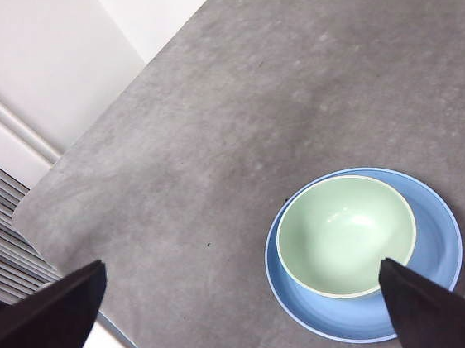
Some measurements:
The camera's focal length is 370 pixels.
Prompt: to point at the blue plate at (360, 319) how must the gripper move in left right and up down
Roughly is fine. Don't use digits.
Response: five inches right; seven inches down

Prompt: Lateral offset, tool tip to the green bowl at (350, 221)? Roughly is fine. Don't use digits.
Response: five inches right

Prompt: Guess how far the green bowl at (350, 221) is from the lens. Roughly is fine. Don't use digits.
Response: seventeen inches

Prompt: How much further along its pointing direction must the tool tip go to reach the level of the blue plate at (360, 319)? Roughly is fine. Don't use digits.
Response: seven inches

